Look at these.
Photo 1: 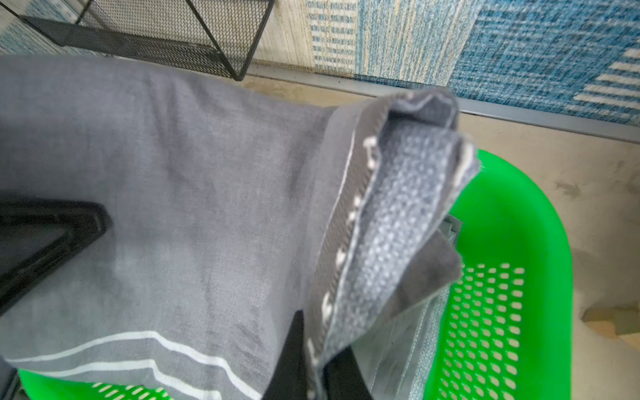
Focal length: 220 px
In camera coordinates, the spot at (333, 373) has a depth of 6 cm.
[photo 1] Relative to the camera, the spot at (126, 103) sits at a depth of 12 cm.
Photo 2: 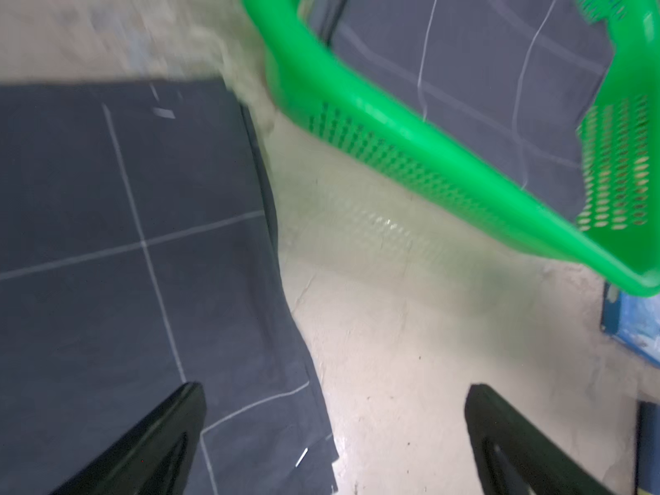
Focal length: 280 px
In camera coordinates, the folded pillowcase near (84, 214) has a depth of 14 cm.
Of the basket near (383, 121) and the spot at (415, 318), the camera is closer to the basket near (383, 121).
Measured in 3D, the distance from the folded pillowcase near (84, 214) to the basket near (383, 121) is 15 cm.
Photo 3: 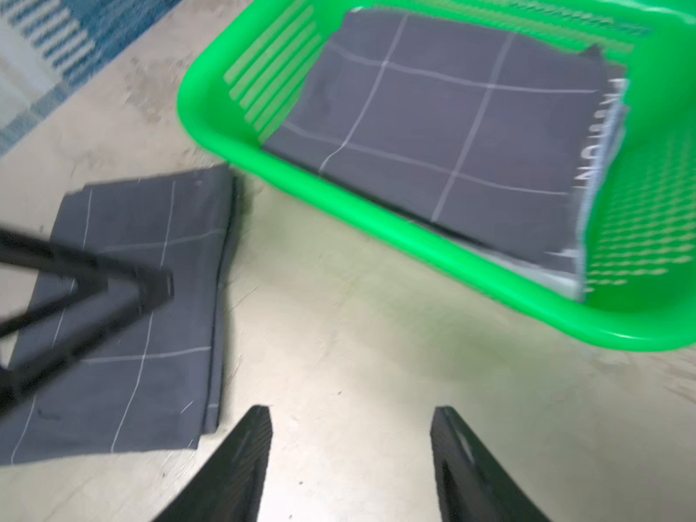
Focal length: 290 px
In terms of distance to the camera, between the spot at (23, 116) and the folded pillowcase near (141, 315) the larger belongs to the spot at (23, 116).
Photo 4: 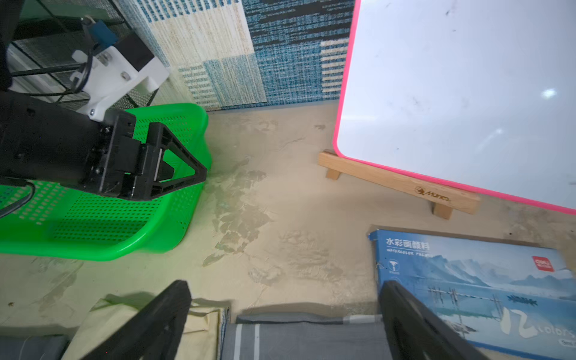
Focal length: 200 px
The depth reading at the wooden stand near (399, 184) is 26 cm.
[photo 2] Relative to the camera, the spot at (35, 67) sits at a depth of 14 cm.
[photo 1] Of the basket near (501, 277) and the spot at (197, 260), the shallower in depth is the spot at (197, 260).
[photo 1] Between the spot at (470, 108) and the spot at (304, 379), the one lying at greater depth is the spot at (470, 108).
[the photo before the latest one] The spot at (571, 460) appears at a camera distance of 20 cm.
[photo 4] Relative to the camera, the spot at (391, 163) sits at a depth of 27 cm.
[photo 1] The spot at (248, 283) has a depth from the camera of 13 cm.
